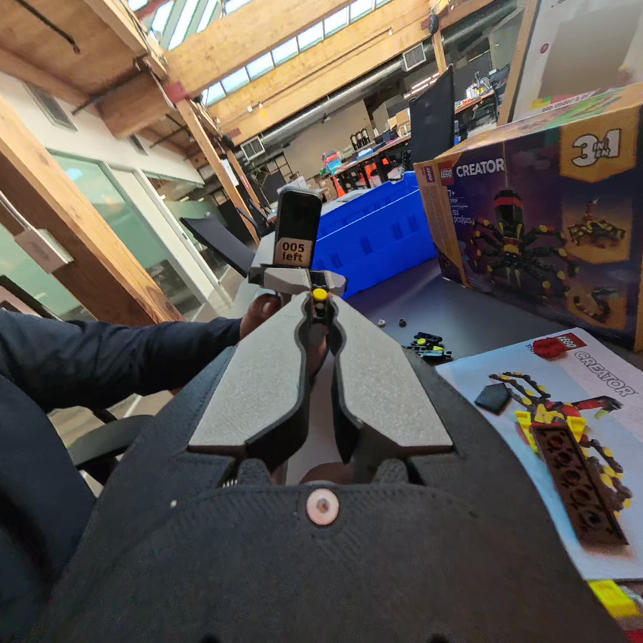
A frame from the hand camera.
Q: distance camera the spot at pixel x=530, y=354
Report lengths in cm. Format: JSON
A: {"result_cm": 19.6}
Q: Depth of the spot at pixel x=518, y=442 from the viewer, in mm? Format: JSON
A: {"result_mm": 156}
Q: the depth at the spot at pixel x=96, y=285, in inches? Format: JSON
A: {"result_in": 35.8}
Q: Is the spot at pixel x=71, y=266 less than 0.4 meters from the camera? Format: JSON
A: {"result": false}
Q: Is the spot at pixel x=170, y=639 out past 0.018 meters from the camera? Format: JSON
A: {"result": true}
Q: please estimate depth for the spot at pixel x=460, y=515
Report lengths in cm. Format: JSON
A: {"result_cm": 4.9}
